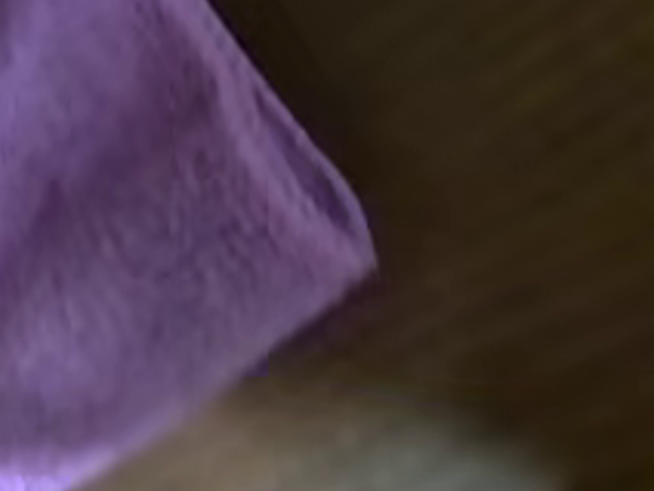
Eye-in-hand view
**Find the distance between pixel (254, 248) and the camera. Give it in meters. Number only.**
0.121

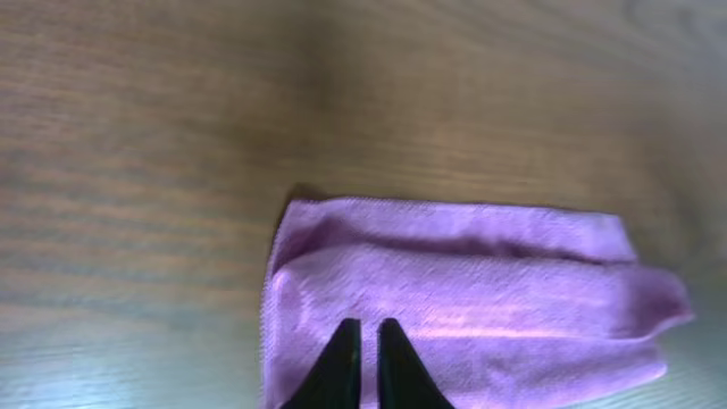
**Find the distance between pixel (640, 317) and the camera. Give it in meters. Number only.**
0.263

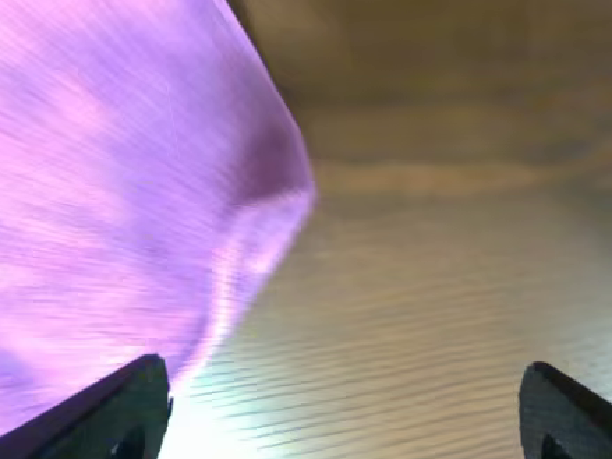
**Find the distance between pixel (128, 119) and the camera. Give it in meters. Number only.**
0.183

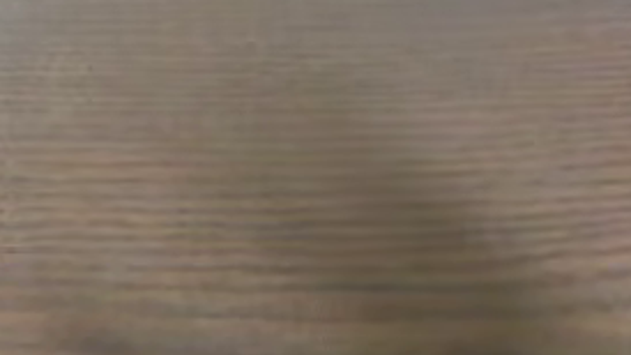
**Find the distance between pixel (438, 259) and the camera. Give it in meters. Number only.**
0.232

